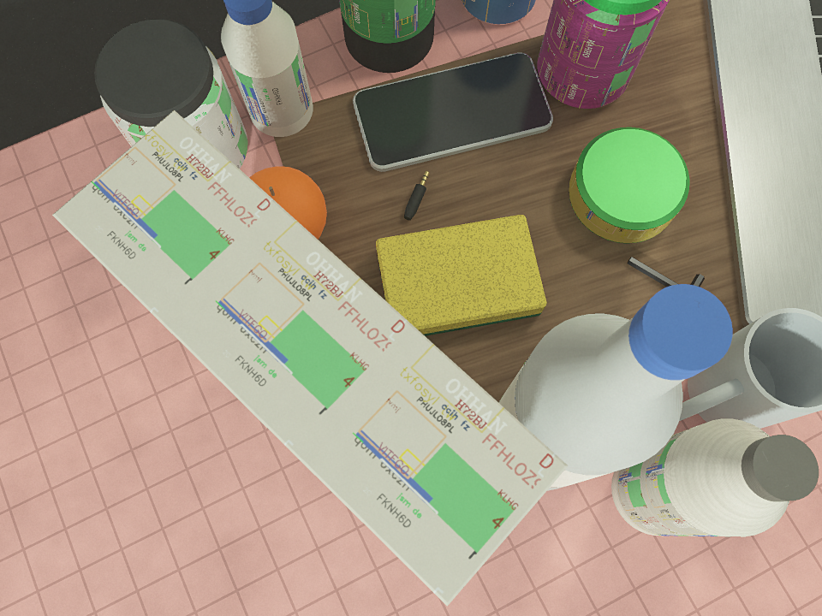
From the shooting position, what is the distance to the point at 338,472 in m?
0.237

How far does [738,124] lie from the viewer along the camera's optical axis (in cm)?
59.9

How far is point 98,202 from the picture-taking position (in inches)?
10.38

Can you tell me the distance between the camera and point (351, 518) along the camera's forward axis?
0.526 metres

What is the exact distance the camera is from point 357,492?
23.5 cm

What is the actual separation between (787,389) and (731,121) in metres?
0.218

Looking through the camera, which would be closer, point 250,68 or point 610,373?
point 610,373

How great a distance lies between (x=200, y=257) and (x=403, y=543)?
0.117m

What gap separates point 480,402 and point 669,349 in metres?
0.066

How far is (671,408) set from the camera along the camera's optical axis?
13.10 inches

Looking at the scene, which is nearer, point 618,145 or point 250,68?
point 250,68

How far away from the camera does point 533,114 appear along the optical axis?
606 millimetres

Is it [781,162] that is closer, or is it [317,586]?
[317,586]

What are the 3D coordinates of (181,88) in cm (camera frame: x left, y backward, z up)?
(15.1, -49.3, 14.4)

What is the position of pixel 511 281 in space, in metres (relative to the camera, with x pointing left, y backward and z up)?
(-0.073, -0.548, 0.019)

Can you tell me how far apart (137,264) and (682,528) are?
0.337m

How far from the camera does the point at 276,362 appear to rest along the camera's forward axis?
0.247m

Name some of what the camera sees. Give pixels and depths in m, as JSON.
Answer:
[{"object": "plug", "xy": [415, 198], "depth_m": 0.584}, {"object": "phone", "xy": [451, 111], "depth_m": 0.607}]
